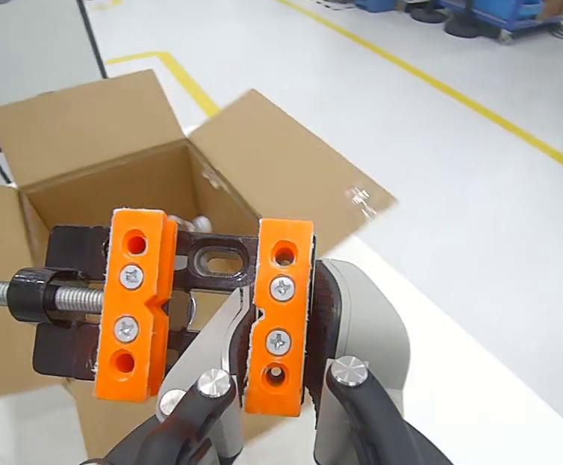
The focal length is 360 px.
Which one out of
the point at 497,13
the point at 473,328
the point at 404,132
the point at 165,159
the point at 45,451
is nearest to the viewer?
the point at 45,451

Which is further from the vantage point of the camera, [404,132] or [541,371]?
[404,132]

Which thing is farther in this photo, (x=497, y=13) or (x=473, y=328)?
(x=497, y=13)

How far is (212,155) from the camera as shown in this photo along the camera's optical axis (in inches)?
19.65

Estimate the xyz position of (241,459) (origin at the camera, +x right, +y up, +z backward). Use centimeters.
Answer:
(-4.3, -25.1, -37.8)

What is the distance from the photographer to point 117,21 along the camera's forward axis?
118.29 inches

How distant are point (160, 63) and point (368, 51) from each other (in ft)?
4.786

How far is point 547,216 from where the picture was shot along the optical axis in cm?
158.5

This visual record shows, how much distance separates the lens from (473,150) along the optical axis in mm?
1919

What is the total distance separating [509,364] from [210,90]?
6.672 ft

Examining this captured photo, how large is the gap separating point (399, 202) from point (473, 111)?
102.7 centimetres

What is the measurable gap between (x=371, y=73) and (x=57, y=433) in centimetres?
258.4

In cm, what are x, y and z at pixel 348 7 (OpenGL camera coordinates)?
(59.5, 194.8, -336.6)

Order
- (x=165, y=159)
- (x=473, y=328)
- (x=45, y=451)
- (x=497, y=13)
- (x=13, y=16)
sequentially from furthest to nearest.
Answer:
(x=497, y=13)
(x=473, y=328)
(x=13, y=16)
(x=165, y=159)
(x=45, y=451)

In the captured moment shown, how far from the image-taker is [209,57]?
8.459 feet

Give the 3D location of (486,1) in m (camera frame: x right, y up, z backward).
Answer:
(1.606, 1.795, -2.933)

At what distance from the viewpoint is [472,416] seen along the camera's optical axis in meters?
0.407

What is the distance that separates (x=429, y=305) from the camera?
1.697 feet

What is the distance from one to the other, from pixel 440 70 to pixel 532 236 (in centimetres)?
152.6

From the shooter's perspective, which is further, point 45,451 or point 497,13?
point 497,13

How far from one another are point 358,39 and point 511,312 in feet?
7.871

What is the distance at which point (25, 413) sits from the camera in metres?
0.419

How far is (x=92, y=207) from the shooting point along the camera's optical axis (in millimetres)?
513
